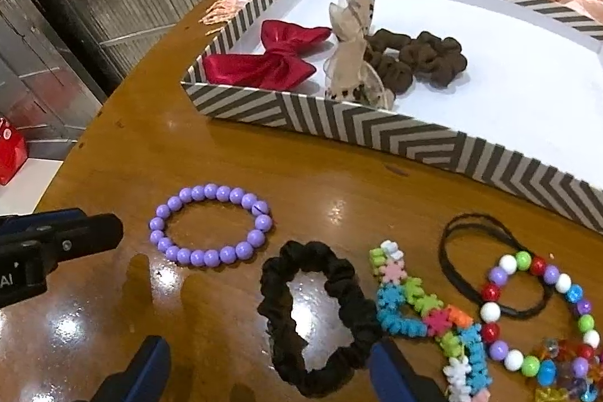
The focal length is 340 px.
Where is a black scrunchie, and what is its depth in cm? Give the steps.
Position in the image: (357, 312)
Endpoints: (270, 340), (360, 288)
Size in pixels = √((360 − 270)² + (340 − 288)²) = 104 px
Physical size ≈ 4.8 cm
Distance = focal length × physical size / size in pixels = 340 × 4.8 / 104 = 15.7 cm
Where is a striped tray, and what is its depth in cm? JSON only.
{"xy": [547, 121], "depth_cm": 16.2}
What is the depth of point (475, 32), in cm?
20.7
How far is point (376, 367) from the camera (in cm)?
10.7
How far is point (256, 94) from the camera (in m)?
0.188
